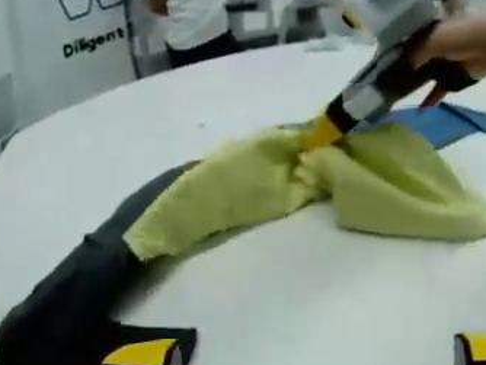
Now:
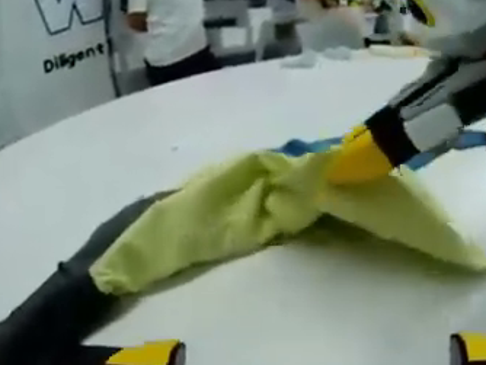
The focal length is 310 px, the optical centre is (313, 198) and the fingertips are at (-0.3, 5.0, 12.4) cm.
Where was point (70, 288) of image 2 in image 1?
[97, 257]
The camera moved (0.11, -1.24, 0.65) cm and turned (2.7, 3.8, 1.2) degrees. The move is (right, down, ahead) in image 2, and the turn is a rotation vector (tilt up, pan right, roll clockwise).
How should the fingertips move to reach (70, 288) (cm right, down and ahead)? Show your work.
In image 1: (97, 257)
Lens distortion: too large to triangulate
Depth ≈ 19.9 cm
Right of the camera ≈ -21.2 cm
Down from the camera ≈ 7.8 cm
Offset = (right, down, depth) - fingertips = (-21.2, 7.8, 19.9) - (-0.3, 5.0, 12.4) = (-20.9, 2.8, 7.5) cm
Between the fingers? no
